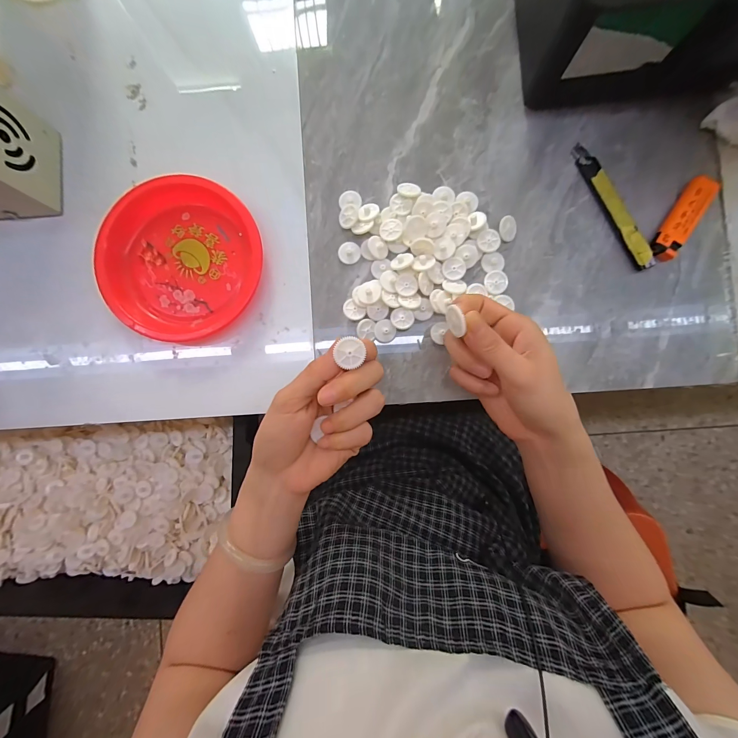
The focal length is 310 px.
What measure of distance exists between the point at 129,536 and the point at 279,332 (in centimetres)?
36.3

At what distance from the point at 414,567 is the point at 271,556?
113 millimetres

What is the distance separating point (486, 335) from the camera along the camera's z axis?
211mm

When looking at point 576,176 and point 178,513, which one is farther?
point 178,513

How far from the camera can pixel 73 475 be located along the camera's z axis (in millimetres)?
425

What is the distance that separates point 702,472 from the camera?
41.22 inches

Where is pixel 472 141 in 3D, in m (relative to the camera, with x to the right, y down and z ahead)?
(0.102, -0.224, 0.307)

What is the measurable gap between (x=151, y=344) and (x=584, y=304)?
1.384 ft

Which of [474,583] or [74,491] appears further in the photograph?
[74,491]

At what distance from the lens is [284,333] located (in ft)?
0.99

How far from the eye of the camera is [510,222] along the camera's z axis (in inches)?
11.58

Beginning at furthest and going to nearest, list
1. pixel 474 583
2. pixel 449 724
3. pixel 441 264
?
1. pixel 441 264
2. pixel 474 583
3. pixel 449 724

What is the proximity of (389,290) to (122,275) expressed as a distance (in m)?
0.26

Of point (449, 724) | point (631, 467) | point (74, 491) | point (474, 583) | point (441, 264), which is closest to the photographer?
point (449, 724)

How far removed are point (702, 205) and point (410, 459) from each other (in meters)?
0.39

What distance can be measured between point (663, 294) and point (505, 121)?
8.95 inches

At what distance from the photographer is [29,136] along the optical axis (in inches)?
11.02

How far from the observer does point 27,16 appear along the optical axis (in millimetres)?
312

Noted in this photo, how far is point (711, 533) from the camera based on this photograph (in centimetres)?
102.9

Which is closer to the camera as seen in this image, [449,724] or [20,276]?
[449,724]

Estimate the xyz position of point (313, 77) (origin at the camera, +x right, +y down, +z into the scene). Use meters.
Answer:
(-0.056, -0.293, 0.313)

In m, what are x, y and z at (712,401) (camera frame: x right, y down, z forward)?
(1.182, 0.110, 1.071)

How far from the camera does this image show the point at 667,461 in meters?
1.05
